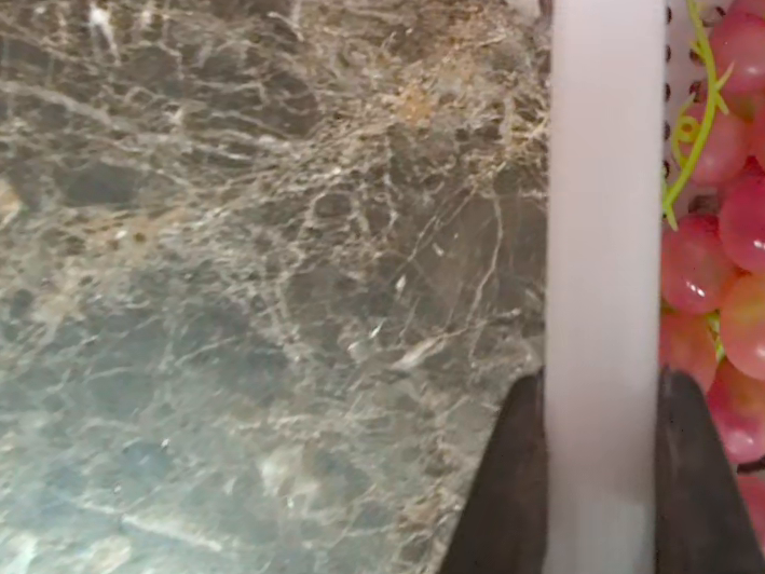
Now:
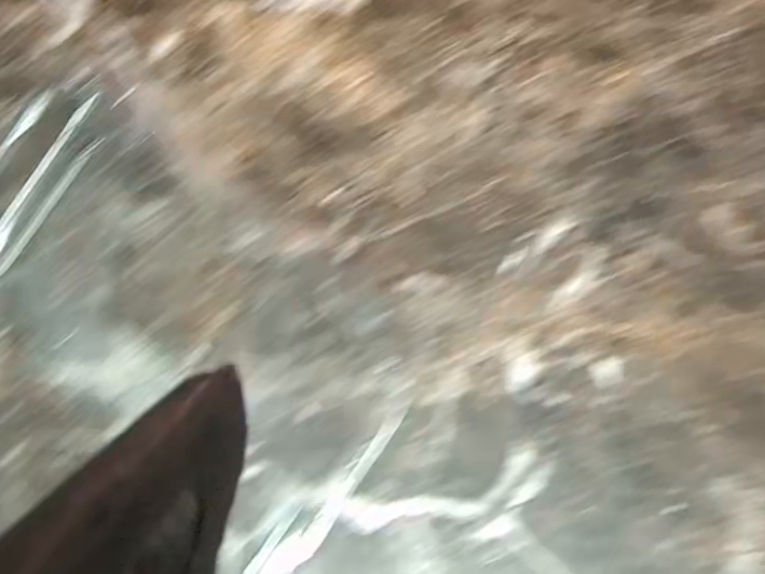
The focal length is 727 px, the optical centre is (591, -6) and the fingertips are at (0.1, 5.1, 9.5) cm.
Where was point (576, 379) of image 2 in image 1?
out of view
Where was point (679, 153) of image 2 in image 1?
[220, 367]
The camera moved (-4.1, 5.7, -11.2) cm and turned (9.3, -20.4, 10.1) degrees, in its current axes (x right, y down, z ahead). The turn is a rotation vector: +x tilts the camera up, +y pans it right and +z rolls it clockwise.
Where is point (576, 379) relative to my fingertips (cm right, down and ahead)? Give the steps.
Same point in image 1: out of view, so can't triangulate
Depth ≈ 26.3 cm
Right of the camera ≈ -0.5 cm
Down from the camera ≈ 13.0 cm
Offset = (right, down, depth) - fingertips = (-0.5, 13.0, 26.3) - (0.1, 5.1, 9.5) = (-0.6, 7.9, 16.8) cm
Would closing now pinch that exact spot? no
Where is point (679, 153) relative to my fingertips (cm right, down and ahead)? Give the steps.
Same point in image 1: (220, 367)
Lens distortion: small
Without the rotation = (220, 367) rotated by (-9.3, 20.4, -10.1) degrees = (563, 524)
Disparity in y = 524 - 153 = 371 px
Pixels from centre = 524 - (-6) = 530 px
Depth = (focal length × move down - pixels from centre × move ahead) / disparity = (727 × 5.7 - 530 × (-11.2)) / 371 = (4143.9 - (-5936)) / 371 = 10079.9 / 371 = 27.2 cm
Right of the camera ≈ 3.3 cm
Down from the camera ≈ 5.5 cm
Offset = (right, down, depth) - fingertips = (3.3, 5.5, 27.2) - (0.1, 5.1, 9.5) = (3.2, 0.4, 17.7) cm
Would closing now pinch that exact spot? no
